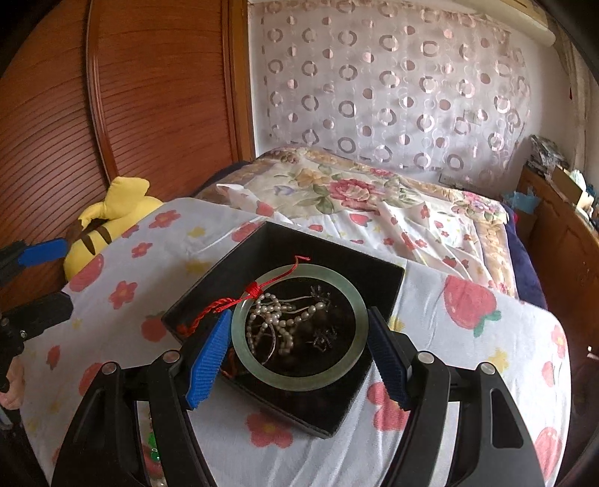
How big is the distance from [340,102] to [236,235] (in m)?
1.782

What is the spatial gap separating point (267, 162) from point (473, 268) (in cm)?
102.0

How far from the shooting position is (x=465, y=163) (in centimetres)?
138.1

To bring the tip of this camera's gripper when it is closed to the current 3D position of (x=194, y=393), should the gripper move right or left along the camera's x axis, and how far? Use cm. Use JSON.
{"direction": "left", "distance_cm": 3.6}

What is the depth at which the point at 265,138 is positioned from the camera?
79.65 inches

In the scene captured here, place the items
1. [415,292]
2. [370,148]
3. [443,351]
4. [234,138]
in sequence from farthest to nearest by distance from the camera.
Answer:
1. [370,148]
2. [234,138]
3. [415,292]
4. [443,351]

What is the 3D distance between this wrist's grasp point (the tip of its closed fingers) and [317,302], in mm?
53

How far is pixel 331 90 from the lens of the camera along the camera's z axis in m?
1.510

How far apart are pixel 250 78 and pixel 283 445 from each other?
234.0 cm

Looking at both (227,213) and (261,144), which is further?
(261,144)

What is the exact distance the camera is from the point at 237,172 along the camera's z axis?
103.3 cm

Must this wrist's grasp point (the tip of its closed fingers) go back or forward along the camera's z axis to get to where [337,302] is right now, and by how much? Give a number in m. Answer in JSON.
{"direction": "forward", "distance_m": 0.039}

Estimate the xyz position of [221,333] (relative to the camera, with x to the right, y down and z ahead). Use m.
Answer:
(-0.035, 0.037, 0.097)

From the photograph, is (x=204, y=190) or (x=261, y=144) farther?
(x=261, y=144)

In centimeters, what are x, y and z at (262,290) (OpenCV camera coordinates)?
(-2.0, 2.1, 12.5)

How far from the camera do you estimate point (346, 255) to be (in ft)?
0.579

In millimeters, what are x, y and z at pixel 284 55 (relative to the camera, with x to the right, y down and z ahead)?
(-119, -1661, 1412)

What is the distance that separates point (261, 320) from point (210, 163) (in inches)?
41.78

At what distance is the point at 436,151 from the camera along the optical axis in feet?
4.796

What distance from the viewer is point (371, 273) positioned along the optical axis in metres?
0.170

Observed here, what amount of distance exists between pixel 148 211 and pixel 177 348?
1.747 feet

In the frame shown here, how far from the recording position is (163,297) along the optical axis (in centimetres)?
21.1

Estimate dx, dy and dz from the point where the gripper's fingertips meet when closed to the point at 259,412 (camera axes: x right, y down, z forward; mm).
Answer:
(-29, 77, 5)

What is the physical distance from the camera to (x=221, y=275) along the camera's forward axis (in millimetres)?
171

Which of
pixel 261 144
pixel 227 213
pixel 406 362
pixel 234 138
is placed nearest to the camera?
pixel 406 362

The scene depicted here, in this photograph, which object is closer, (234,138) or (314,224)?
(314,224)

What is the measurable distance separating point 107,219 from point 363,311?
2.324 ft
